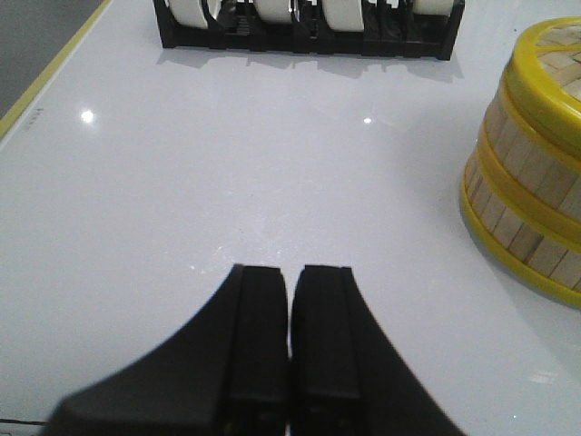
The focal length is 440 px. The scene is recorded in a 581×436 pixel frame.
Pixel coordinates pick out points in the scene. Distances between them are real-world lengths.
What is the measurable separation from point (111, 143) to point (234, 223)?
0.609 feet

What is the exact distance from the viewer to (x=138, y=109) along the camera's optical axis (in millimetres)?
529

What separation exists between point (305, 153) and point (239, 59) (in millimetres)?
216

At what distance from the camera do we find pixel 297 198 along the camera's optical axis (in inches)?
16.69

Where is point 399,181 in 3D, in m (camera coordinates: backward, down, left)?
(-0.447, -0.017, -0.109)

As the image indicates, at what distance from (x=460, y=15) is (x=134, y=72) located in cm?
42.6

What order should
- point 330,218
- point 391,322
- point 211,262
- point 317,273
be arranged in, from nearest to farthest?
point 317,273 < point 391,322 < point 211,262 < point 330,218

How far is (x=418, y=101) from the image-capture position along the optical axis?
546 mm

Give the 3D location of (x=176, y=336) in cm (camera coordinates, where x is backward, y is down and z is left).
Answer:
(-8.2, 2.5, 2.1)

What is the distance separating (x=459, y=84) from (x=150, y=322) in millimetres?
463

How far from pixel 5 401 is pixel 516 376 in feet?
1.150

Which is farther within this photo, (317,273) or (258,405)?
(317,273)

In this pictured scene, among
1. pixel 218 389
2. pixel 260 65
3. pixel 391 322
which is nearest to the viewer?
pixel 218 389

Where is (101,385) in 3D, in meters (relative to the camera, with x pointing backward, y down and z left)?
(-0.067, 0.028, 0.028)

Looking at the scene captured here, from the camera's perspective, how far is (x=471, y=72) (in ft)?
1.942

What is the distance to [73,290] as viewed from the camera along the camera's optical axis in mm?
360

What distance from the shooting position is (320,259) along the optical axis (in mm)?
378

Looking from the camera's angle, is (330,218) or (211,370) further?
(330,218)

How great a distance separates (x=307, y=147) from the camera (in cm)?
47.8

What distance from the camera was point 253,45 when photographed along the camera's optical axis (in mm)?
618

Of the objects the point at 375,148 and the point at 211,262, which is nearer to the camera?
the point at 211,262

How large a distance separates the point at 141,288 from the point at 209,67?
0.339m

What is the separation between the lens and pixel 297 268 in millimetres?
371
